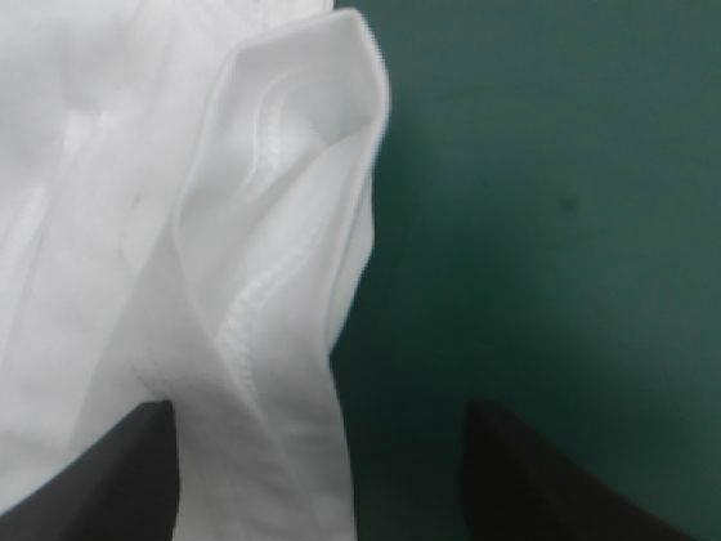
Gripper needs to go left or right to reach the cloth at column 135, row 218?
Should be left.
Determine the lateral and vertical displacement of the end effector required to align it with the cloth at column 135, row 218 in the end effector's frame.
Move 4.1cm left and 3.5cm up.
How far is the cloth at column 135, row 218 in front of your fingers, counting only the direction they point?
Still 3.9cm.
